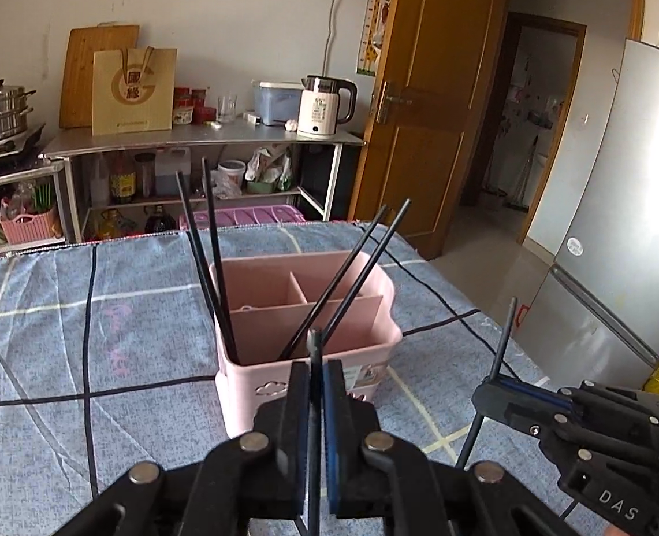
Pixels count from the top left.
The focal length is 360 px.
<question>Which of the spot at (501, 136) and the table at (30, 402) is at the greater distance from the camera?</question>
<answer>spot at (501, 136)</answer>
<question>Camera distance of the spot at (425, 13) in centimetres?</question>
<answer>116</answer>
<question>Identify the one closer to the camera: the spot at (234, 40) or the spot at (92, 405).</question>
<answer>spot at (92, 405)</answer>
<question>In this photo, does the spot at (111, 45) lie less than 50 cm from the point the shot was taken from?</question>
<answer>No</answer>
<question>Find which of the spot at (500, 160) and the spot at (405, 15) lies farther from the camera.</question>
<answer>spot at (500, 160)</answer>
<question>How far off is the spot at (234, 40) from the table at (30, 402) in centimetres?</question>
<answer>155</answer>
